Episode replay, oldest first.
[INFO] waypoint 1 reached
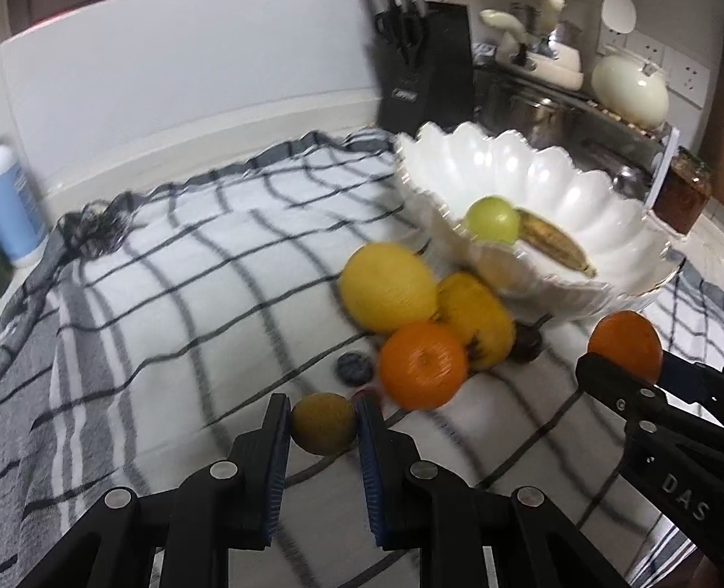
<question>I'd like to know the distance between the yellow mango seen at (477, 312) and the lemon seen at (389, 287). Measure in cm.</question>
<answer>About 5.6 centimeters</answer>
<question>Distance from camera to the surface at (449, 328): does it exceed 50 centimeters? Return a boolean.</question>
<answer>False</answer>
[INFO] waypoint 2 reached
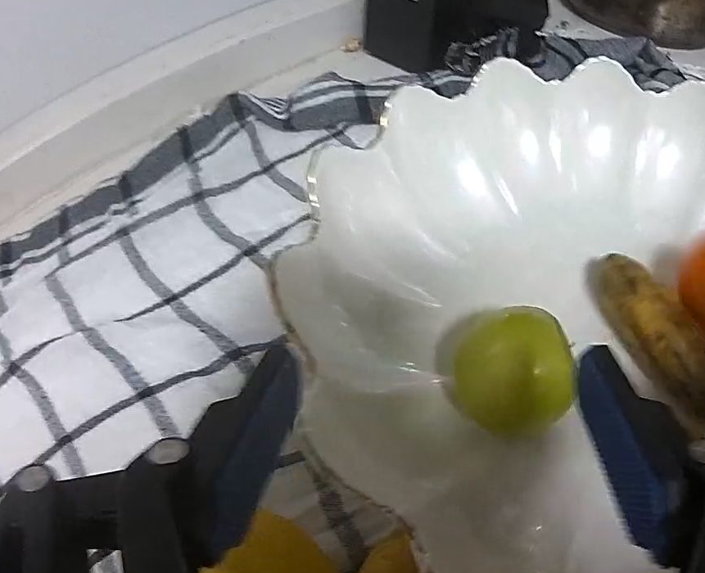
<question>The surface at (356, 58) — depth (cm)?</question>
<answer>About 40.9 centimeters</answer>
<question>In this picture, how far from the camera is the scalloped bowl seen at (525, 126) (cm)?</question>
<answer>About 25.3 centimeters</answer>
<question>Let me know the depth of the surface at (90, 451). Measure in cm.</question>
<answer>About 21.5 centimeters</answer>
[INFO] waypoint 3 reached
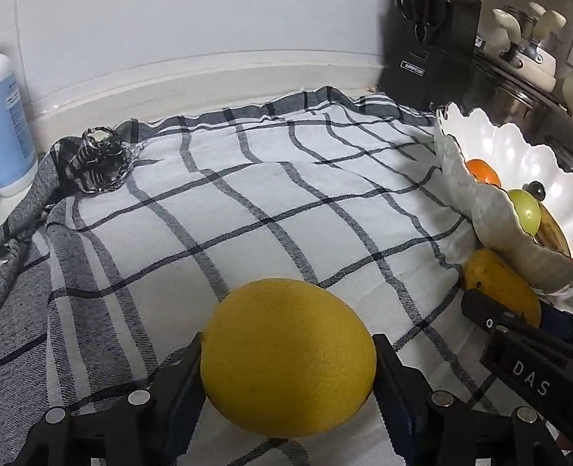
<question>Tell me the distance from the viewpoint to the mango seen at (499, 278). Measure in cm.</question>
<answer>About 16.5 centimeters</answer>
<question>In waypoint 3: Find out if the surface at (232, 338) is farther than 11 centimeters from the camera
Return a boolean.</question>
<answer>False</answer>
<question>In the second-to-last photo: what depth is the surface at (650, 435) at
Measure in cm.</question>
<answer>About 7.4 centimeters</answer>
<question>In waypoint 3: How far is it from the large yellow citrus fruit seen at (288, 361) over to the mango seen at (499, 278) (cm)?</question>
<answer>About 16.4 centimeters</answer>
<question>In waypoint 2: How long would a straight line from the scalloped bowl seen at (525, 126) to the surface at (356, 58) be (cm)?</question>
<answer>About 21.3 centimeters</answer>
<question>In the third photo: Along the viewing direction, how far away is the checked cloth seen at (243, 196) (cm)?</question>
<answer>About 22.7 centimeters</answer>
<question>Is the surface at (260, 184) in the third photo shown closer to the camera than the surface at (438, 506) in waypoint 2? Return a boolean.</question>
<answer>False</answer>
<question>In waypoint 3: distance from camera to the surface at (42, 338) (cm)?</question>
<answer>About 12.8 centimeters</answer>
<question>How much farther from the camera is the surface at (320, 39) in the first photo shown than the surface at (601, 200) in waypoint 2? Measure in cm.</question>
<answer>15.6 centimeters</answer>
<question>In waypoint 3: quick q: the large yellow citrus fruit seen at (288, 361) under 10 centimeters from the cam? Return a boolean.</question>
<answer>True</answer>
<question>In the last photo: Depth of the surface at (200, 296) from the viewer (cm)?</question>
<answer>About 16.5 centimeters</answer>
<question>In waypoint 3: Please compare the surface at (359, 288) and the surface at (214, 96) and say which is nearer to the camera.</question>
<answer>The surface at (359, 288)</answer>
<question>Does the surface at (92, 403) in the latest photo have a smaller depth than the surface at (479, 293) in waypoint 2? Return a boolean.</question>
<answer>True</answer>
